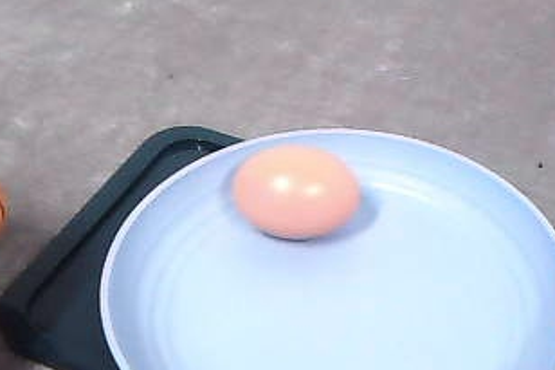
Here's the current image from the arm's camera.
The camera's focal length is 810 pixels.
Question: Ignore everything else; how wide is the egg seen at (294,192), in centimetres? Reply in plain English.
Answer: The true width of the egg seen at (294,192) is 5.8 cm.

